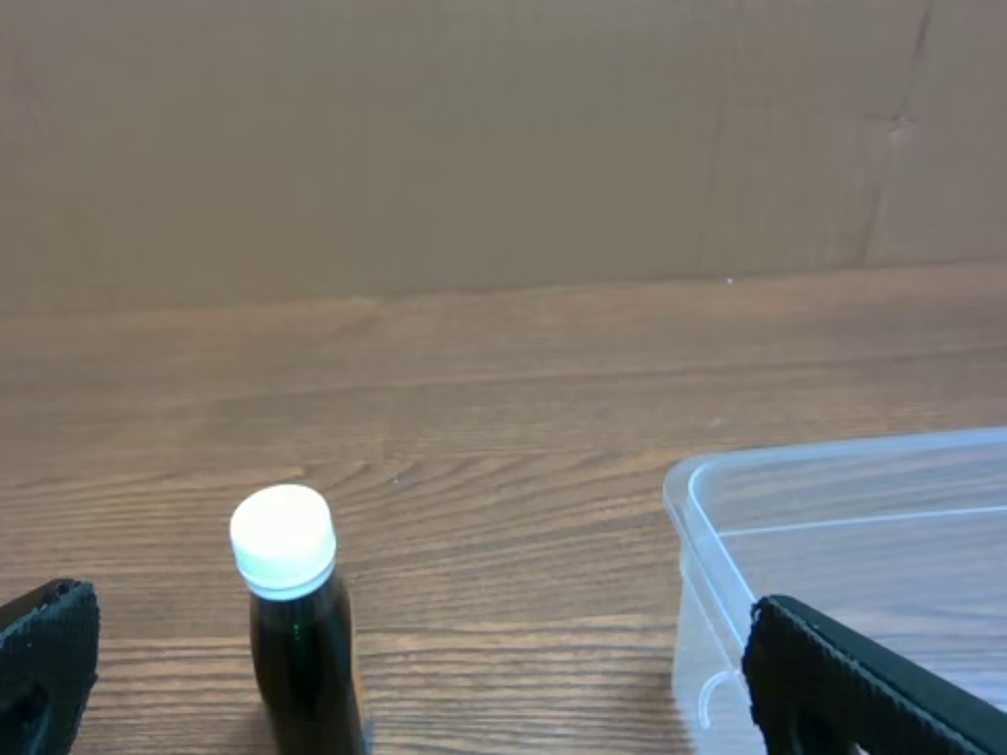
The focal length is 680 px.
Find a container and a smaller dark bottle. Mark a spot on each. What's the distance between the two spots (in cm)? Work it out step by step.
Container: at (871, 502), depth: about 23.2 cm
Smaller dark bottle: at (284, 544), depth: about 19.1 cm
Gap in the image plane: about 19.3 cm
Depth gap = 23.2 - 19.1 = 4.1 cm
Total distance = sqrt(gap in the image plane^2 + depth gap^2) = sqrt(19.3^2 + 4.1^2) = 19.7 cm
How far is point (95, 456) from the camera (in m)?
0.43
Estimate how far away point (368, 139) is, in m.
0.54
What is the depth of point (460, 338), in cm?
53.3
